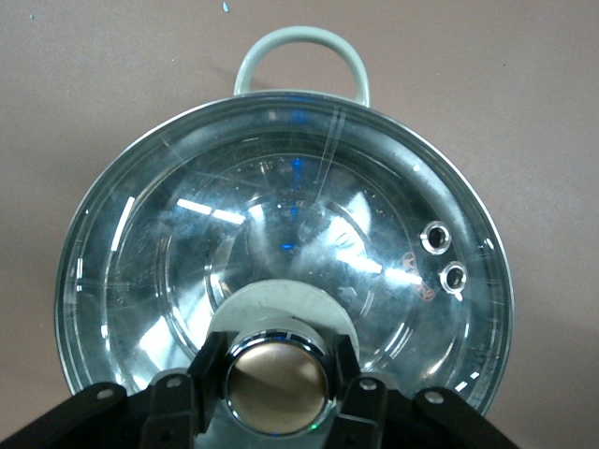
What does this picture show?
It shows a black gripper at the knob of a glass lid on a pot, seen from above.
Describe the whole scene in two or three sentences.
A pot with a clear glass lid sits on a plain brownish surface, with a pale looped handle sticking out at the far side. Black gripper fingers reach in from the bottom of the view on either side of the lid's round, metal-topped knob. Bright reflections of lights show across the glass.
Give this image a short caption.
Gripper at a glass pot lid's knob
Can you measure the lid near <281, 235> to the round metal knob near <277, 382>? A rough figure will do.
They're about 3 inches apart.
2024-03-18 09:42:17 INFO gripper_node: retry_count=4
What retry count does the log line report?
The log line reports a retry count of 4.
